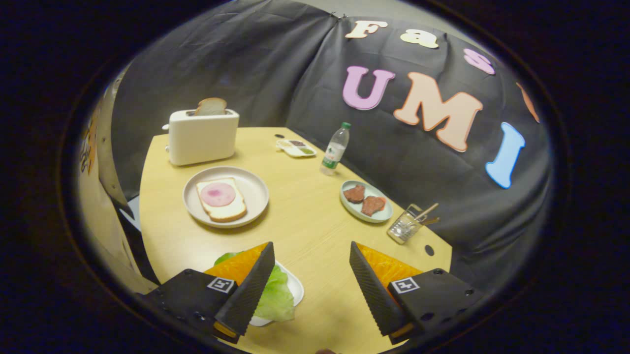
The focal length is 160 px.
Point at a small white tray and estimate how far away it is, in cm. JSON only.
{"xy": [295, 147], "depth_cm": 69.5}
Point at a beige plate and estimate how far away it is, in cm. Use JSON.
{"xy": [251, 184], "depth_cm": 40.8}
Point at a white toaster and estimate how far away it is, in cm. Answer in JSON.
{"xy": [202, 136], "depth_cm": 34.3}
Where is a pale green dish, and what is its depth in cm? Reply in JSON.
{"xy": [379, 215], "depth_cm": 50.2}
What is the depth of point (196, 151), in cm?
35.7
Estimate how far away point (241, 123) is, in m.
0.872
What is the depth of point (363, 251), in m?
0.121
